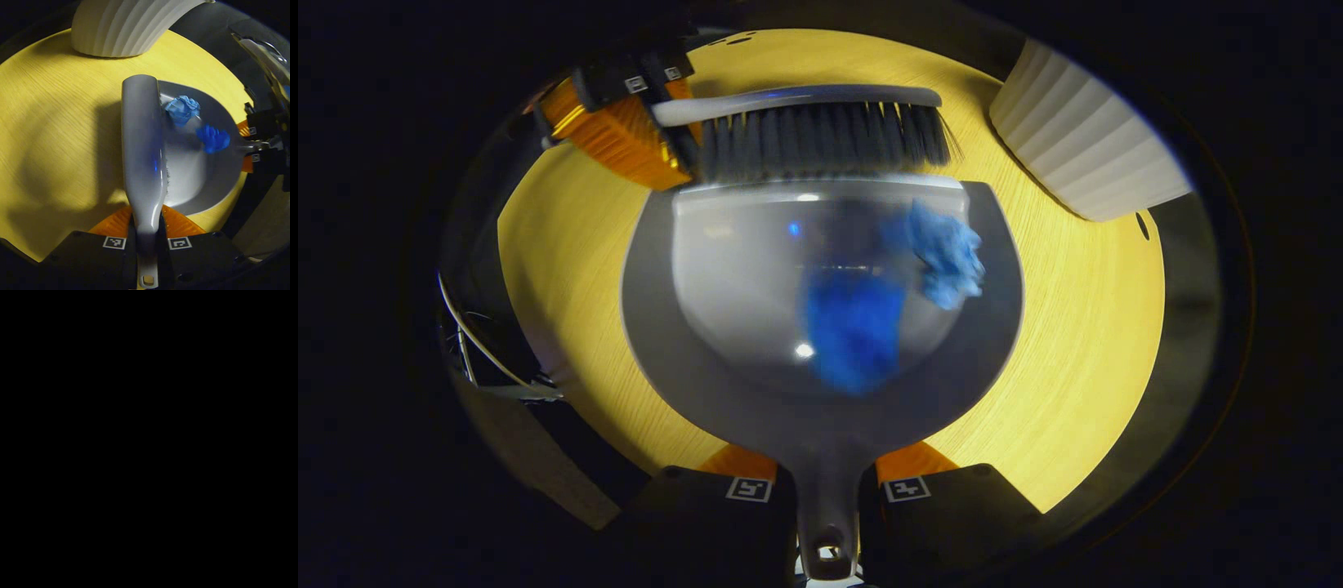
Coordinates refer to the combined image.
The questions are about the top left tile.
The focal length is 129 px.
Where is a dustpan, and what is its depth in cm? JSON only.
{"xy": [197, 177], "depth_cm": 19.0}
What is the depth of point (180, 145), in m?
0.192
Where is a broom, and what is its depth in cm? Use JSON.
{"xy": [143, 137], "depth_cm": 9.1}
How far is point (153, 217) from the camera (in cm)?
8.4
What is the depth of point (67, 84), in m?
0.153
